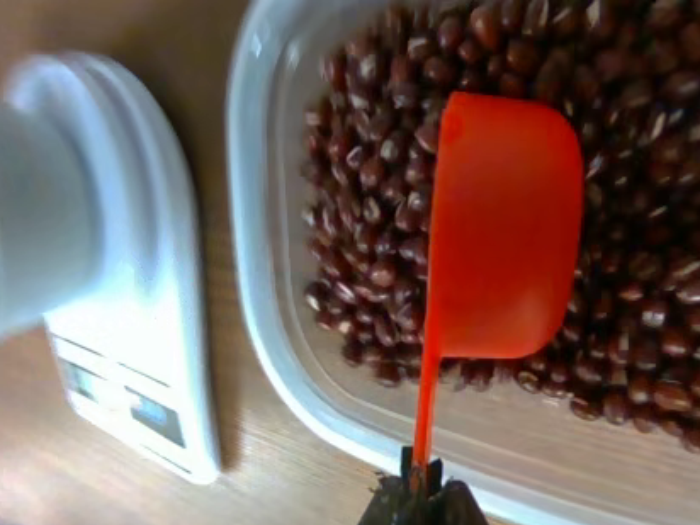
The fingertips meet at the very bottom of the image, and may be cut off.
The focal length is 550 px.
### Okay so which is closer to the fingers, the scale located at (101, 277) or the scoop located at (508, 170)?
the scoop

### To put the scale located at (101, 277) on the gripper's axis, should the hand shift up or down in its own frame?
down

